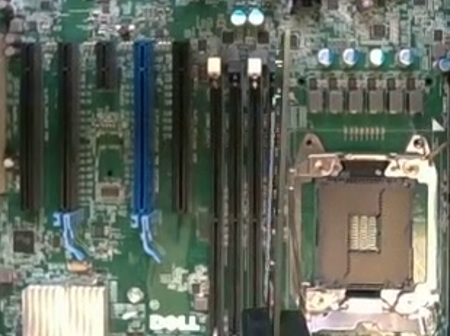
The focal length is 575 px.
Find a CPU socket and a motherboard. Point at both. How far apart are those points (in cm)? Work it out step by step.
CPU socket: at (364, 227), depth ≈ 30.1 cm
Motherboard: at (113, 149), depth ≈ 31.1 cm
Gap across the image ≈ 14.0 cm
Depth gap = 31.1 - 30.1 = 1.0 cm
Distance = √(gap across the image² + depth gap²) = √(14.0² + 1.0²) = 14.0 cm
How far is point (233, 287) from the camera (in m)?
0.30
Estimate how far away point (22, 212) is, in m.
0.31
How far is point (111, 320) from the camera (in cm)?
31.0
